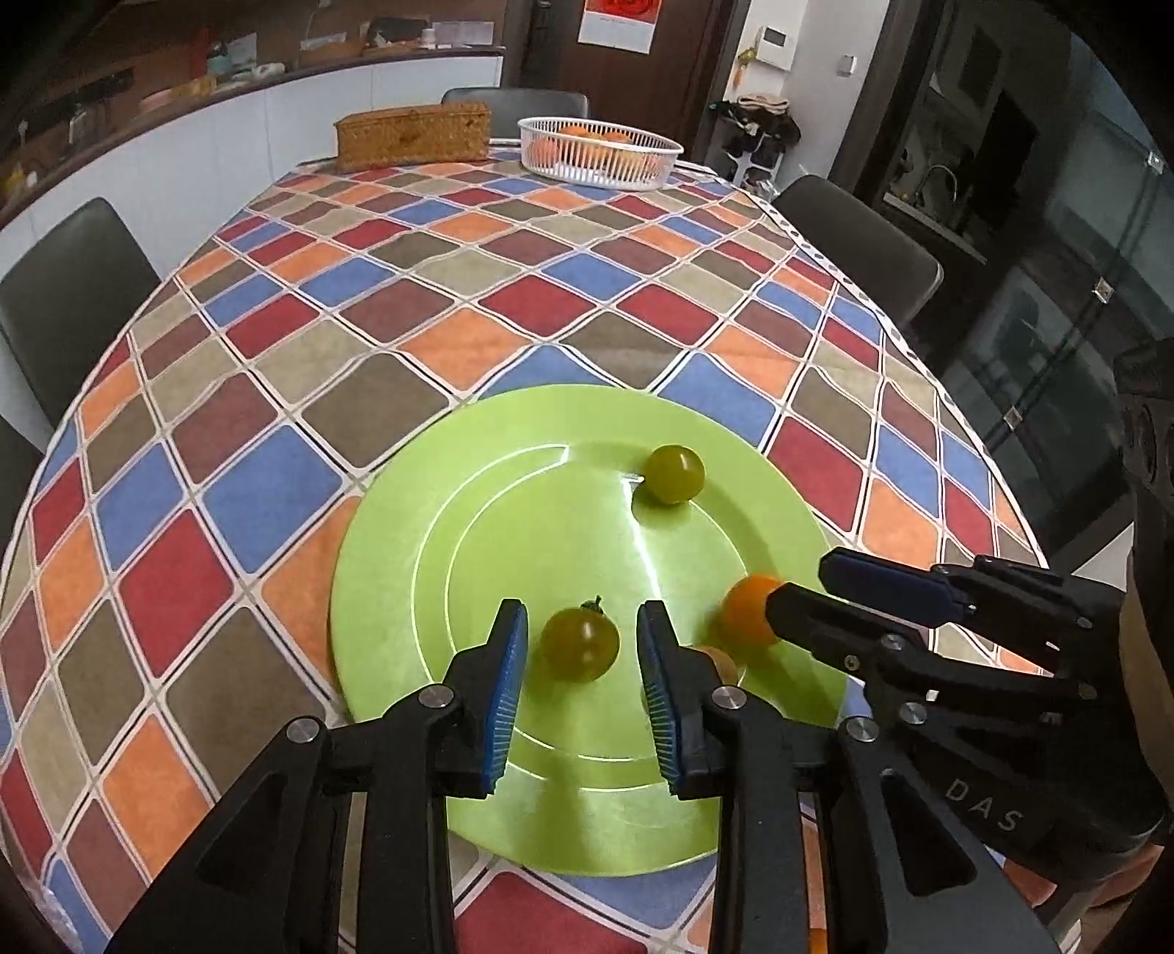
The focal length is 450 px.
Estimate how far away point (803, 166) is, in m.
1.35
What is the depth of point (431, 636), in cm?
15.9
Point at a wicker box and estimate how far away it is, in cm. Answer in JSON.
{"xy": [409, 133], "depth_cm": 49.7}
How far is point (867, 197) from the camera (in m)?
1.22
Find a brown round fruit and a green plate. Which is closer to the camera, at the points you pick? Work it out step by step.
Brown round fruit: pixel (580, 641), depth ≈ 14.7 cm
Green plate: pixel (519, 498), depth ≈ 20.4 cm
Compare the depths: 14.7 < 20.4
Answer: brown round fruit
